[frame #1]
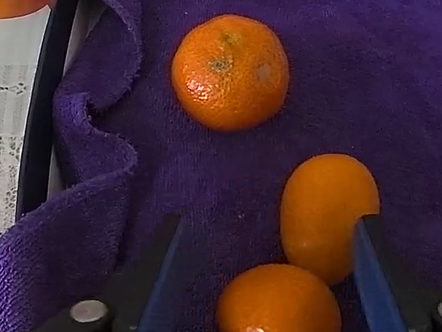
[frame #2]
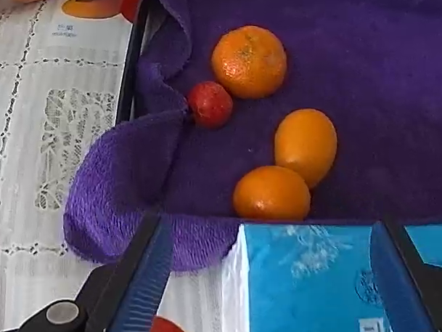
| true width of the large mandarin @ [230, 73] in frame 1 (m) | 0.041 |
